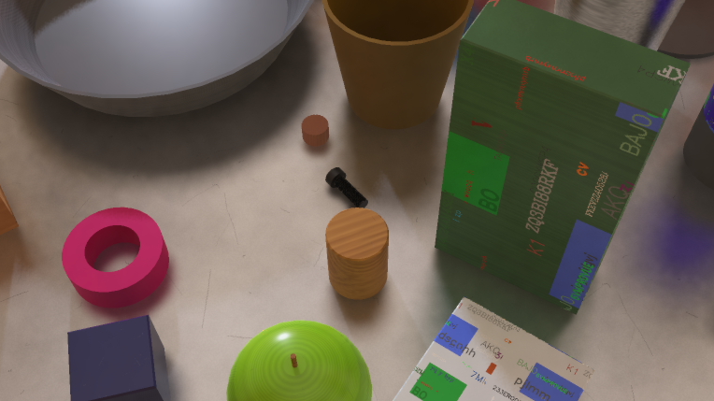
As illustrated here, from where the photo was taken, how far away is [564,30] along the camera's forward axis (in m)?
0.36

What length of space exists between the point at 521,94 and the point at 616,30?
14.9cm

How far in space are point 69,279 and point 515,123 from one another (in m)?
0.27

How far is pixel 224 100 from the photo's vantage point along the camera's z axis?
0.56m

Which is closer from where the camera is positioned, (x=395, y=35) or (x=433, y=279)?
(x=433, y=279)

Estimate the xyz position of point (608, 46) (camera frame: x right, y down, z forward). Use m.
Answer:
(0.107, -0.066, 0.352)

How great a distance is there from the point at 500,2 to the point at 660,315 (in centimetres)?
21.2

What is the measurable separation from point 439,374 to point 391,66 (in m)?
0.18

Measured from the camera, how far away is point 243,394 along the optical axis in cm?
38.2

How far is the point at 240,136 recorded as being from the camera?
547 millimetres

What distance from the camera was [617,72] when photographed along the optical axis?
1.124 feet

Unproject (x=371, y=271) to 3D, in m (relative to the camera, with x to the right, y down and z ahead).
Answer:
(0.008, 0.039, 0.451)

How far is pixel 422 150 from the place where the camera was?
1.763ft

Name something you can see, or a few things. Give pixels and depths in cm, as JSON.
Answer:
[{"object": "block", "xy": [118, 375], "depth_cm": 40.5}, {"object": "cylinder", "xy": [357, 252], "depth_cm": 44.0}, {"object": "box", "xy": [547, 146], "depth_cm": 37.6}]

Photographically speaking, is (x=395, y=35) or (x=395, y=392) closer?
(x=395, y=392)

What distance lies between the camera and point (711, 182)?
51.3cm

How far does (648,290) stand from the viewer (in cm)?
47.6

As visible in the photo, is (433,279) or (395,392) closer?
(395,392)
